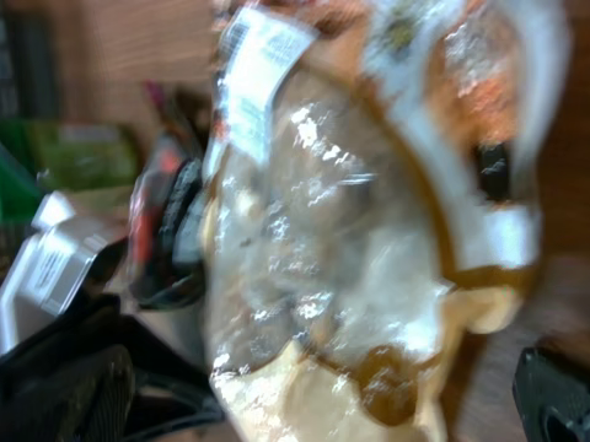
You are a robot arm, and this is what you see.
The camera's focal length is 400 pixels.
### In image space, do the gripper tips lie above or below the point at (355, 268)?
Below.

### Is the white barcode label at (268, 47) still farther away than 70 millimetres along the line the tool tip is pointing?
No.

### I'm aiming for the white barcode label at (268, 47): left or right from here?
Left.

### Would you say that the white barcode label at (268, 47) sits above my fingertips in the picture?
Yes.

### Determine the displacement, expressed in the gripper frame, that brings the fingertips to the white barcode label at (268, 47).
Left 16 millimetres, up 69 millimetres, forward 49 millimetres.

